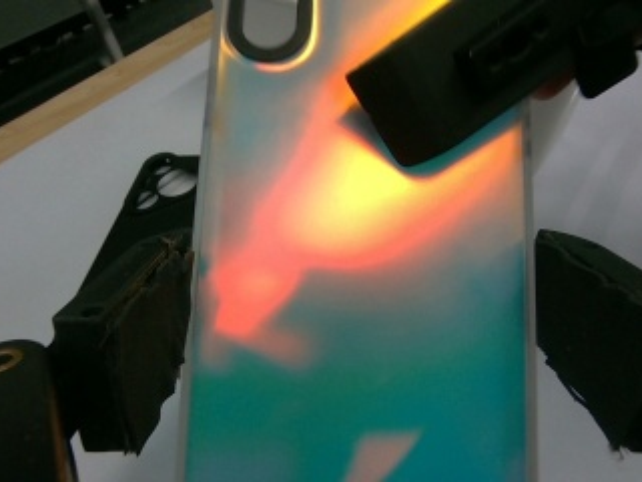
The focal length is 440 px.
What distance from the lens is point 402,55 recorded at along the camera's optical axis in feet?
0.26

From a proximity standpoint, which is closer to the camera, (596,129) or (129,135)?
(596,129)

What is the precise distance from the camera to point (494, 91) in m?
0.08

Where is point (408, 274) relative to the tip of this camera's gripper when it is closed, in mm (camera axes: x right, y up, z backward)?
(6, 2, 33)

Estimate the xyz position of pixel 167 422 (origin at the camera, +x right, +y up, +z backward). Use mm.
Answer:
(-74, -87, -208)

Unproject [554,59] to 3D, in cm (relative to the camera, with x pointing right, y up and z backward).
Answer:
(4.5, 3.5, -8.2)

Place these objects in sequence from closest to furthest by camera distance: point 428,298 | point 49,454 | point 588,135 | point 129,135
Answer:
point 49,454 → point 428,298 → point 588,135 → point 129,135

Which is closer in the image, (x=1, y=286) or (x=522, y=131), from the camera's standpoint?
(x=522, y=131)

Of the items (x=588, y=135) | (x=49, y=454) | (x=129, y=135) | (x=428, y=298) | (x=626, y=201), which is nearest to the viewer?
(x=49, y=454)

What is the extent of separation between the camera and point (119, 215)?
0.29 m

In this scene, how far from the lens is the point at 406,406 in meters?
0.08

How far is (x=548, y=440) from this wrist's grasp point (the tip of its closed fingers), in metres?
0.14

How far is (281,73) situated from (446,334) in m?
0.06

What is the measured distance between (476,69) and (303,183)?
3.7 cm

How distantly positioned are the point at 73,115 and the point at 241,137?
428 millimetres

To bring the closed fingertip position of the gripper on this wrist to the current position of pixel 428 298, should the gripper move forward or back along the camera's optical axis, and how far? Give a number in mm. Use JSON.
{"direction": "back", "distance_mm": 33}

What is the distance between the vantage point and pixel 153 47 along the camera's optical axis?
19.98 inches

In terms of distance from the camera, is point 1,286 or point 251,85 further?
point 1,286

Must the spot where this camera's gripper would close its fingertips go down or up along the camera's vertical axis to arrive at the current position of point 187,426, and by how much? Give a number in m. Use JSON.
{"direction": "down", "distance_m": 0.029}

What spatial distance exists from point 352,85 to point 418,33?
1.5cm

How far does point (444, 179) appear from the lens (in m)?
0.08

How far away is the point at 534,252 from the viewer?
88mm

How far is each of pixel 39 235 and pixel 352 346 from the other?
29.5 centimetres

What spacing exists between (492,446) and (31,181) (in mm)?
376

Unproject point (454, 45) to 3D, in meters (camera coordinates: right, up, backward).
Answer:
(0.024, 0.036, -0.079)

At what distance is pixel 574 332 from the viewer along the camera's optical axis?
7.9 cm

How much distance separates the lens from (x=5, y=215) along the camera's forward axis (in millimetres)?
317
